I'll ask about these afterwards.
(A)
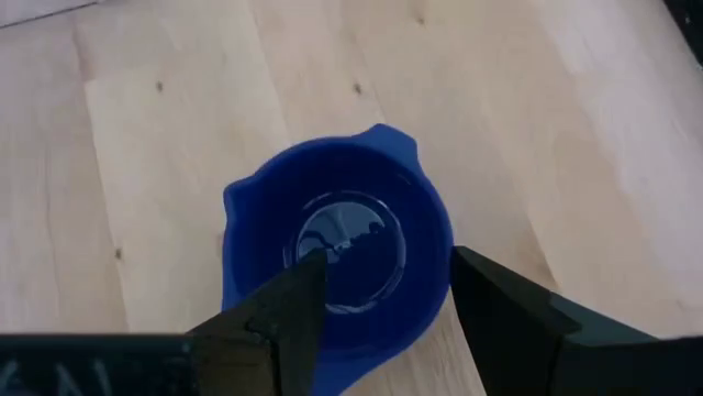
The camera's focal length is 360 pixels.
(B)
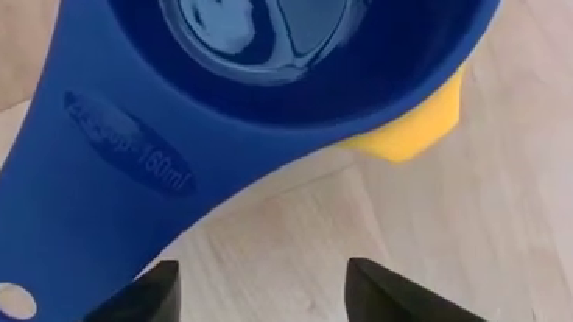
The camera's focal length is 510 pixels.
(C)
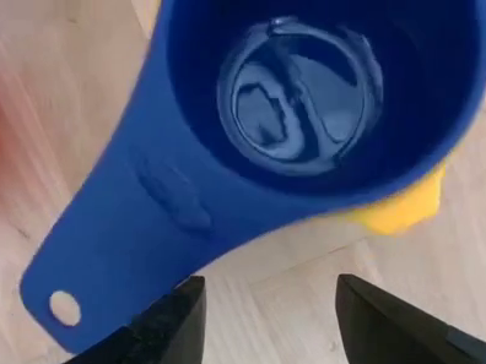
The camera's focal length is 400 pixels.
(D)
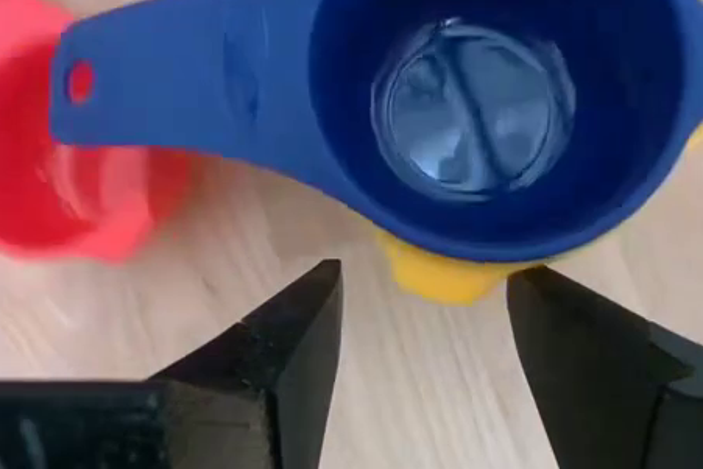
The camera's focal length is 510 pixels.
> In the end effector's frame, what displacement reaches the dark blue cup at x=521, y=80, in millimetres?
right 24 millimeters, then up 38 millimeters, then forward 26 millimeters
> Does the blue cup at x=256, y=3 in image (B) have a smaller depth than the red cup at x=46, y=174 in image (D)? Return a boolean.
true
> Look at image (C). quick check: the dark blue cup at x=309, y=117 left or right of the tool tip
right
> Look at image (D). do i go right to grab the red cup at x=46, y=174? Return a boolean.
false
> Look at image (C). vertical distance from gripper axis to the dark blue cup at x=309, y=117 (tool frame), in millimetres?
up 44 millimeters
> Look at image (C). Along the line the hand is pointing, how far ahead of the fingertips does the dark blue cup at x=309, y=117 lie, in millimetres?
23 millimeters
